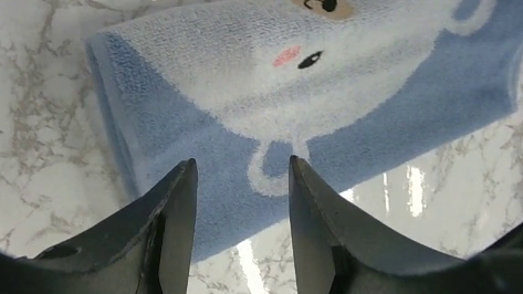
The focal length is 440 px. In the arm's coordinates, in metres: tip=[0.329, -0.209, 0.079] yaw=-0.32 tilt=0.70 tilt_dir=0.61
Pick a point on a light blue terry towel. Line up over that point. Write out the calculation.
Light blue terry towel: at (353, 73)
Spot straight below the gripper: (193, 125)
Gap right in the picture ≈ 0.093 m
Gap up in the picture ≈ 0.011 m
Picture right, in the arm's axes = (cos(yaw), sin(yaw)) = (cos(-0.32), sin(-0.32)) = (0.949, -0.315)
Picture up, in the arm's axes = (-sin(yaw), cos(yaw)) = (0.315, 0.949)
Move = gap right · picture right + gap up · picture up = 0.093 · (0.949, -0.315) + 0.011 · (0.315, 0.949) = (0.092, -0.019) m
Target = tip + move = (0.329, -0.209) + (0.092, -0.019) = (0.421, -0.228) m
Length of the move = √(0.092² + (-0.019)²) = 0.094 m
Lined up before moving (within 0.02 m)? 0.094 ≥ 0.02, so no
